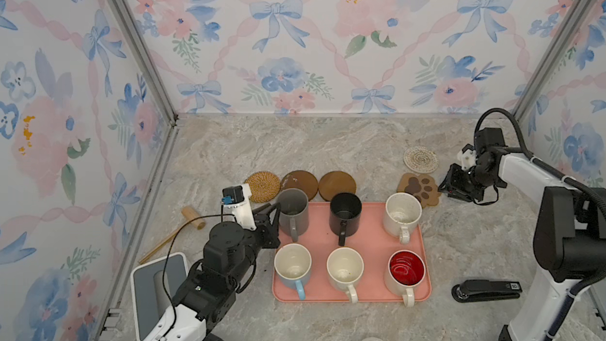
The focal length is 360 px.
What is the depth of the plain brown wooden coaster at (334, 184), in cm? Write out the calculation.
Endpoints: (318, 189), (351, 178)
Physical span ≈ 10.3 cm
Span in pixels = sqrt((351 - 318)^2 + (189 - 178)^2) = 35 px
Depth = focal length * physical span / span in pixels = 360 * 10.3 / 35 = 105.9 cm
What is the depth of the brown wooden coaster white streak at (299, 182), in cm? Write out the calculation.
Endpoints: (281, 176), (317, 189)
Physical span ≈ 11.3 cm
Span in pixels = sqrt((317 - 281)^2 + (189 - 176)^2) = 38 px
Depth = focal length * physical span / span in pixels = 360 * 11.3 / 38 = 107.1 cm
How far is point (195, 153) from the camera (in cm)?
112.9
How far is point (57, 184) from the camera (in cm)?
72.5
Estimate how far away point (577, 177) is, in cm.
98.4
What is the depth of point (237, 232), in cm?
60.9
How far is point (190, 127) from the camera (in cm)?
120.5
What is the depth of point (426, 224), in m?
0.982
